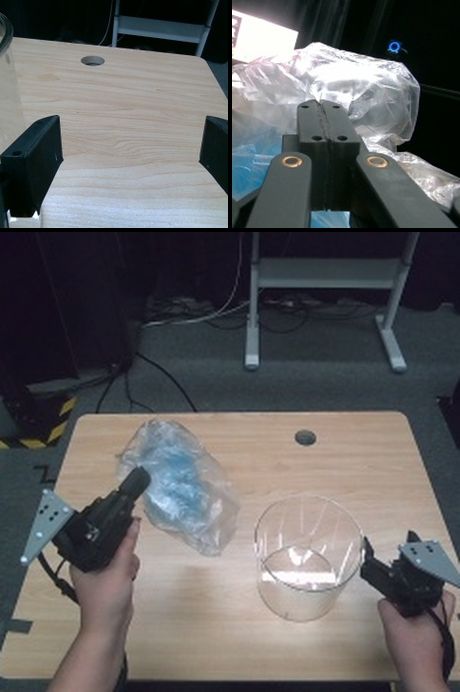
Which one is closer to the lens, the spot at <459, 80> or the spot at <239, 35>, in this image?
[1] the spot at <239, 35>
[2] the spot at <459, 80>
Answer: 2
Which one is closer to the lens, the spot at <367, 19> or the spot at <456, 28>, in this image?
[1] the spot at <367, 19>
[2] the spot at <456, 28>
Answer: 2
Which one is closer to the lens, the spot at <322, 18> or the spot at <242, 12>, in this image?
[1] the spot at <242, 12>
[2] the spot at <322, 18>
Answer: 1
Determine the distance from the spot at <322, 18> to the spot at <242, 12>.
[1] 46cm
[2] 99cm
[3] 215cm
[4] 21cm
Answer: 2
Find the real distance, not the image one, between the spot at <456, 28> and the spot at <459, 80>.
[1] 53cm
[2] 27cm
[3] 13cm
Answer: 2
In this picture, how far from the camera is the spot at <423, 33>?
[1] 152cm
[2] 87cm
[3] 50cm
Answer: 1
